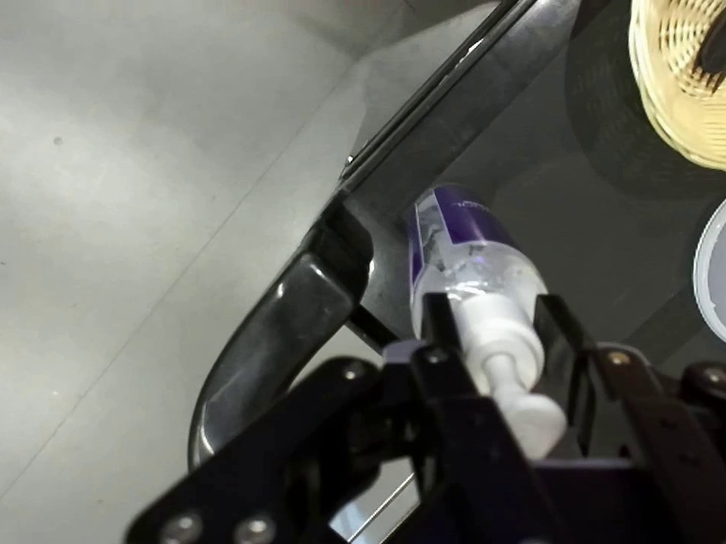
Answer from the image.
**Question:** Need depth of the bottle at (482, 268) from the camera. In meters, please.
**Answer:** 0.178 meters.

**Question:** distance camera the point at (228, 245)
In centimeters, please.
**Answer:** 114.4 centimeters.

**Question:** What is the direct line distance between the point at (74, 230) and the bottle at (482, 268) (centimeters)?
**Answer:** 114.2 centimeters.

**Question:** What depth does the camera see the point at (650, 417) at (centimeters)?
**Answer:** 9.5 centimeters.

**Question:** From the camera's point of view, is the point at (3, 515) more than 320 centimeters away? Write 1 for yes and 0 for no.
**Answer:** 0

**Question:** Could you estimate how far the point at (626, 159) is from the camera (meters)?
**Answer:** 0.316 meters.

